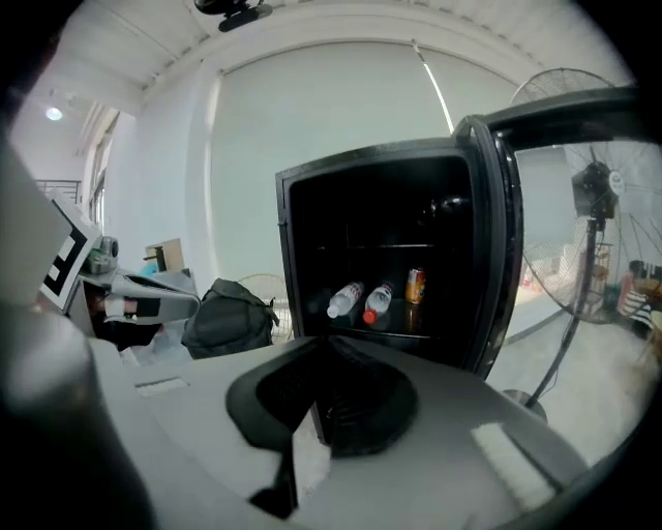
- Estimate how far from the lens pixel (240,141) is. Measure in mm.
- The depth is 876 mm.
- Report the depth value at the can near (414,287). Measure in mm.
- The camera is 460 mm from the can near (414,287).
- What's the distance from my viewpoint to pixel (240,182), in mm?
- 930 mm from the camera.
- Could you estimate how far pixel (218,224) is from the camera, in mm?
- 1002 mm, roughly.
- What distance separates pixel (334,331) from the can near (414,287), in mm?
- That's roughly 287 mm.
- Estimate how far from the lens pixel (236,242) is. Measure in mm.
- It's roughly 1010 mm from the lens.
- Please determine whether pixel (383,167) is closer to the camera than pixel (334,331).
- Yes.
